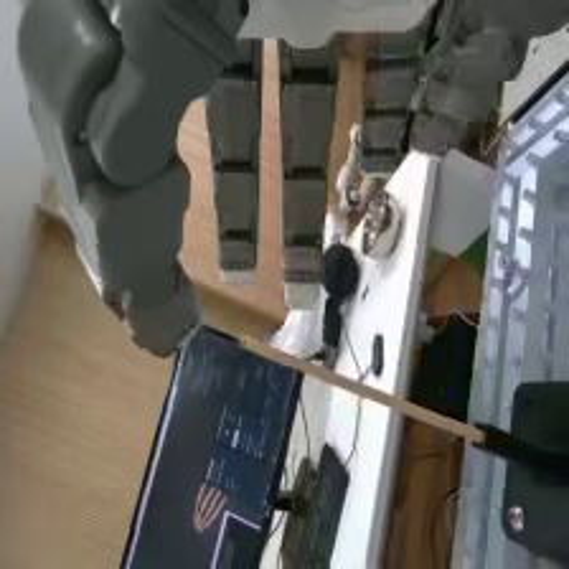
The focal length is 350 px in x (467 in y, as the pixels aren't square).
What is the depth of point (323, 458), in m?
0.766
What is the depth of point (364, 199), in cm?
259.5
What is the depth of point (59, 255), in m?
2.584
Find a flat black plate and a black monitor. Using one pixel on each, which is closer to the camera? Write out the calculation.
Flat black plate: pixel (542, 407), depth ≈ 20.4 cm
Black monitor: pixel (212, 433), depth ≈ 87.6 cm
Compare the depths: 20.4 < 87.6
Closer to the camera: flat black plate
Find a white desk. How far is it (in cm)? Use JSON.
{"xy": [402, 229], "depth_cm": 70.6}
